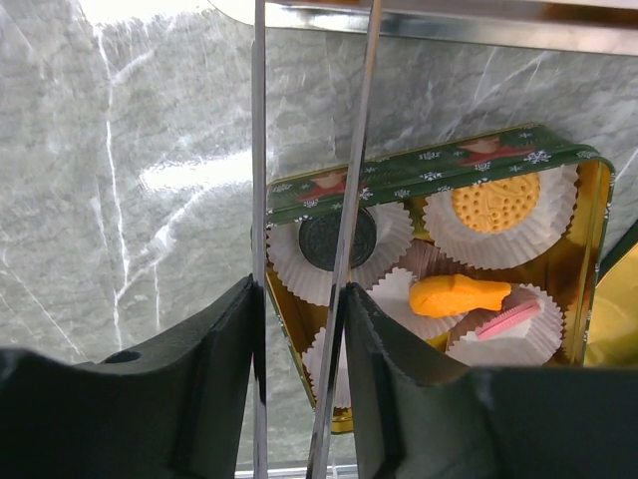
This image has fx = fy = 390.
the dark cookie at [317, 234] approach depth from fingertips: 6.6 cm
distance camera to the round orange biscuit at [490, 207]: 21.9 cm
